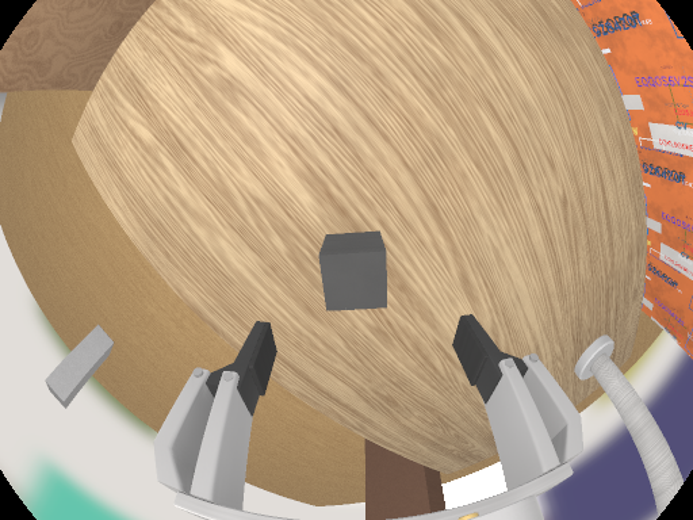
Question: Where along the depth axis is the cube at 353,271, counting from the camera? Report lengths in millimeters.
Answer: roughly 164 millimeters

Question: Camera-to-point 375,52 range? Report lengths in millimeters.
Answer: roughly 141 millimeters

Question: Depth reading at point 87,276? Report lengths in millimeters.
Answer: roughly 1345 millimeters

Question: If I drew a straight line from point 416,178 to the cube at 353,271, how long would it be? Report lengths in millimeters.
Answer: roughly 86 millimeters

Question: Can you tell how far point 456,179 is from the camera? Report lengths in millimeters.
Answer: roughly 178 millimeters

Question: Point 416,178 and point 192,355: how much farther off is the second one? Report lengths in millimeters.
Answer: roughly 1384 millimeters

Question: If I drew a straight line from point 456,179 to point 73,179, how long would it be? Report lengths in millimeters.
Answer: roughly 2352 millimeters

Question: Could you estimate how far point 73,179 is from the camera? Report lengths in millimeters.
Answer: roughly 1008 millimeters

